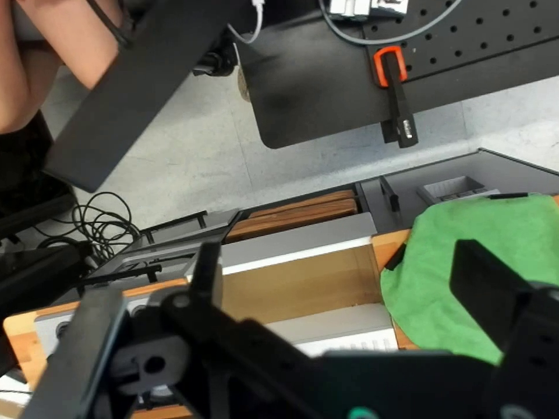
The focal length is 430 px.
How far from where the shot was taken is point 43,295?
1.20 m

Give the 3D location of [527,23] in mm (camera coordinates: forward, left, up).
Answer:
(425, -242, 182)

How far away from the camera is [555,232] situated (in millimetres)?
631

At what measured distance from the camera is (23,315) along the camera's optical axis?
0.83 meters

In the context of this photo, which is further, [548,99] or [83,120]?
[548,99]

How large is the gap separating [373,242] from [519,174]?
0.36 meters

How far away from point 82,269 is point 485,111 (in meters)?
1.32

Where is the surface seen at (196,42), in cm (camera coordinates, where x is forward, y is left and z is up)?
(22.8, 4.5, 9.0)

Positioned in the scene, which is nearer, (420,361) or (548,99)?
(420,361)

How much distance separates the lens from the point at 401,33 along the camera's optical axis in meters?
0.44

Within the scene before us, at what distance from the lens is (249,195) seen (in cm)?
134.4

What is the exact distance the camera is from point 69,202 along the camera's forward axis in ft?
4.57

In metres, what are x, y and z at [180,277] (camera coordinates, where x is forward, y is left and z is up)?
(0.813, 0.190, -0.130)

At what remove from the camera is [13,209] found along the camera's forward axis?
45.26 inches

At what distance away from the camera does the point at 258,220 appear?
1.09m

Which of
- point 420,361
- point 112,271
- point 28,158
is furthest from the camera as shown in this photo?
point 28,158

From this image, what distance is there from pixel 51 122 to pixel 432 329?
1280 mm

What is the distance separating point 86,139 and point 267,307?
0.66 metres

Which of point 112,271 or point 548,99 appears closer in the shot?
point 112,271

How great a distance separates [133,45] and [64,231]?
140.3cm

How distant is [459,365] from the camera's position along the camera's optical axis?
8.8cm

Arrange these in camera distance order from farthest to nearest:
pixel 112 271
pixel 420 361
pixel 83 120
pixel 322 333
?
1. pixel 112 271
2. pixel 322 333
3. pixel 83 120
4. pixel 420 361

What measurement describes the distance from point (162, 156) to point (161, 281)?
637 mm
